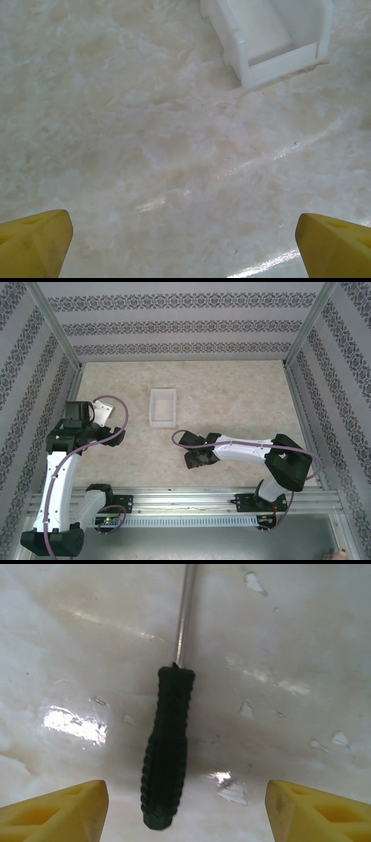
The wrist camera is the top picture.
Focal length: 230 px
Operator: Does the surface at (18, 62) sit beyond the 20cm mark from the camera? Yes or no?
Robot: yes
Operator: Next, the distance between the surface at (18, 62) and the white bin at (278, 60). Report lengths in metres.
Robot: Roughly 0.397m in a straight line.
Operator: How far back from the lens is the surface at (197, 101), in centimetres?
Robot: The surface at (197, 101) sits about 33.2cm away.
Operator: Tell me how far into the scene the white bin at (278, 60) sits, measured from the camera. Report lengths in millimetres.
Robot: 288mm from the camera.
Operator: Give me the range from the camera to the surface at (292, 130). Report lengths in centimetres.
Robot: The camera is 31.4cm from the surface at (292, 130).
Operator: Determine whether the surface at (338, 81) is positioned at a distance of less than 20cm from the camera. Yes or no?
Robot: no
